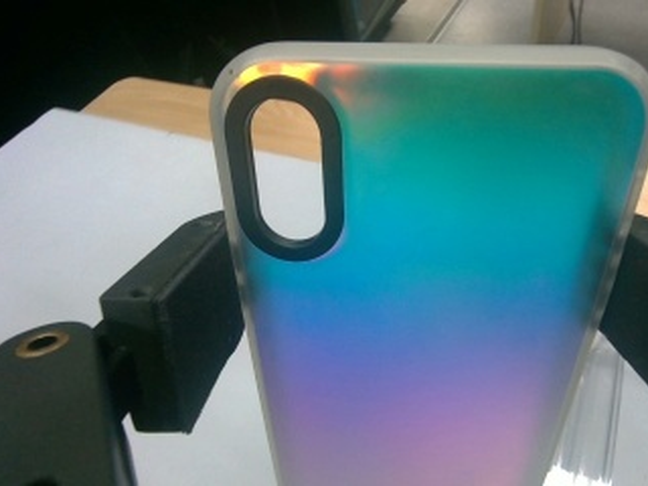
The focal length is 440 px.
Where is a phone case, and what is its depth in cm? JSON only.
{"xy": [442, 274], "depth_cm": 8.1}
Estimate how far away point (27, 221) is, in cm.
42.7
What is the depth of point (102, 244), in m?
0.395
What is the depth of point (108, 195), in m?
0.433
